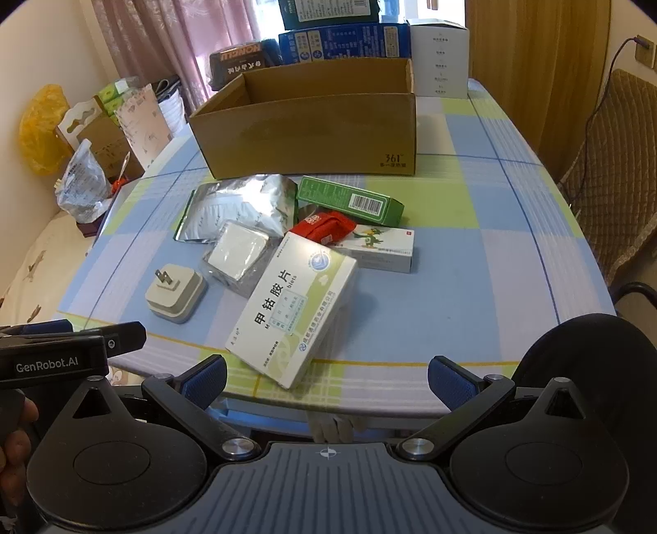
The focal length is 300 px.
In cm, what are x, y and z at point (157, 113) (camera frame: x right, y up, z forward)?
(-82.6, 82.4, 115.1)

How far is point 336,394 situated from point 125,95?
1579mm

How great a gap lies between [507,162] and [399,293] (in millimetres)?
313

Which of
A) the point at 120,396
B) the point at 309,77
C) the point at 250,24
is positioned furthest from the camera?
the point at 250,24

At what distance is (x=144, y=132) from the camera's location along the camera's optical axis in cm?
106.4

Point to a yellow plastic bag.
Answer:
[41, 127]

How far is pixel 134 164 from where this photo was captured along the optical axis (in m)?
1.037

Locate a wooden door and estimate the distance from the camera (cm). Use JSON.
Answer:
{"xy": [534, 74], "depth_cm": 55.5}

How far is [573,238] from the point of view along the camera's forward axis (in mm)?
298

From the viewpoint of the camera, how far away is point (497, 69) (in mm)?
590

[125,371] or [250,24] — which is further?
[250,24]

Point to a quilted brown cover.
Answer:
[616,173]

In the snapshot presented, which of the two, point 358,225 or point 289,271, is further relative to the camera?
point 358,225

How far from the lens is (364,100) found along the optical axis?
1.039 ft

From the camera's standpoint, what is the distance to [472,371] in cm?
23.8

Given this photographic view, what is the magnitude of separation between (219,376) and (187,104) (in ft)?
5.593

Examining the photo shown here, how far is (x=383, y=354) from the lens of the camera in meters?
0.261

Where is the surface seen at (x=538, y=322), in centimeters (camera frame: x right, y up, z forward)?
(21.0, -3.9, 25.1)

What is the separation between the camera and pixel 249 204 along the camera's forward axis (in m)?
0.335

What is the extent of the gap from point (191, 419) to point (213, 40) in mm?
1681

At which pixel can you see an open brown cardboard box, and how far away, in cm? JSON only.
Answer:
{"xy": [312, 127], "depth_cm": 36.2}
